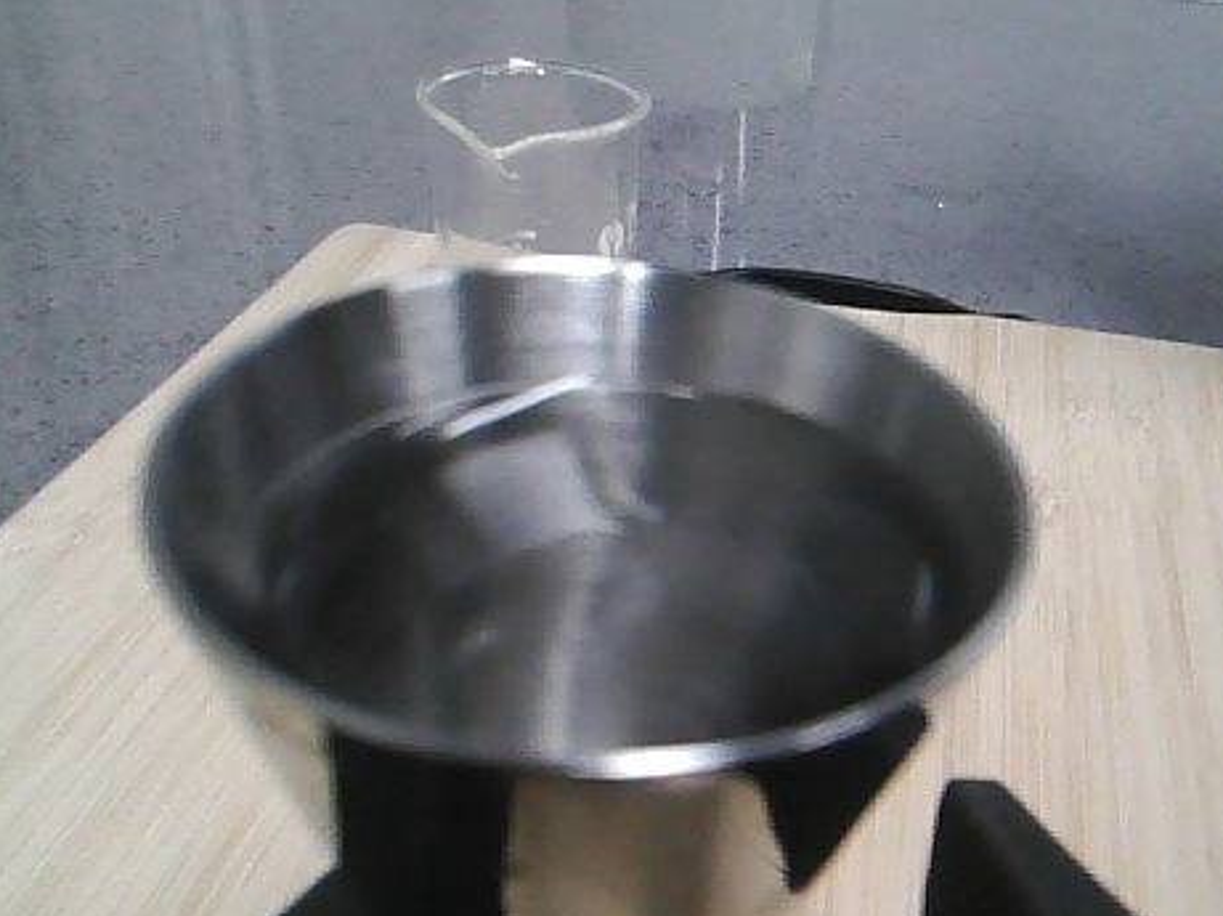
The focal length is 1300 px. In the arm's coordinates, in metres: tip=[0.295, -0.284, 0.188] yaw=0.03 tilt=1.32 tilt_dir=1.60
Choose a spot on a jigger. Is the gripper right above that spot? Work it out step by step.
Jigger: at (584, 550)
Where the gripper would land: (707, 866)
Offset right in the picture ≈ -0.011 m
Offset up in the picture ≈ 0.008 m
Picture right, in the arm's axes = (cos(yaw), sin(yaw)) = (cos(0.03), sin(0.03)) = (1.000, 0.030)
Picture up, in the arm's axes = (-sin(yaw), cos(yaw)) = (-0.030, 1.000)
Move = offset right × picture right + offset up × picture up = -0.011 × (1.000, 0.030) + 0.008 × (-0.030, 1.000) = (-0.011, 0.008) m
New position = tip + move = (0.295, -0.284) + (-0.011, 0.008) = (0.284, -0.276) m
Distance to move = √((-0.011)² + 0.008²) = 0.014 m
Lined up (within 0.02 m)? 0.014 < 0.02, so yes
